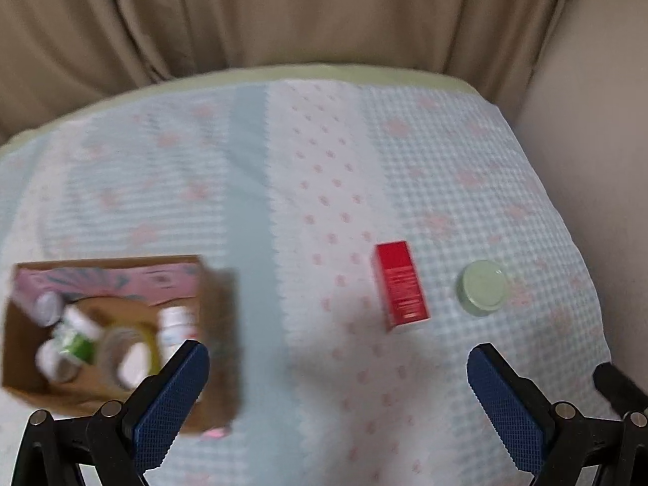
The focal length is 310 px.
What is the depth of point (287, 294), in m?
0.368
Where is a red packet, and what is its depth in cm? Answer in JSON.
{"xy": [399, 288], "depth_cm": 34.7}
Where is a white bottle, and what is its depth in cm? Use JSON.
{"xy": [177, 322], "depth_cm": 29.8}
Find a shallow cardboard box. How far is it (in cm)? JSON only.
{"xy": [215, 401], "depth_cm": 25.5}
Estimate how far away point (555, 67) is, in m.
0.509
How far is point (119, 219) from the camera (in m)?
0.387
